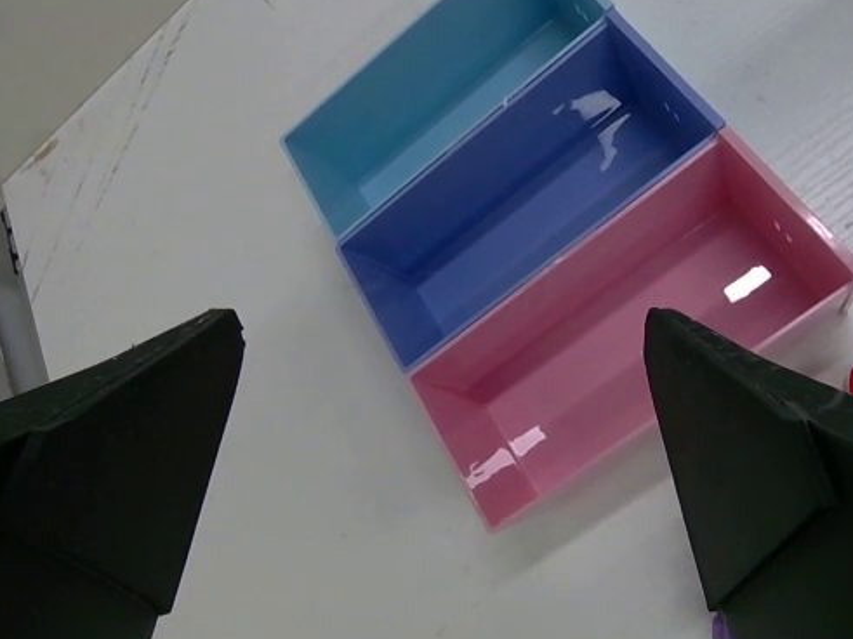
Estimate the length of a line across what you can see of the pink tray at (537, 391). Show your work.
Real size ~ 16.4 cm
Edges: (458, 470), (801, 206)
Size in pixels = sqrt((801 - 458)**2 + (470 - 206)**2) = 433 px
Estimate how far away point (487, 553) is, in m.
0.329
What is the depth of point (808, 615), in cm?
8.0
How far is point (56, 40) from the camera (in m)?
0.506
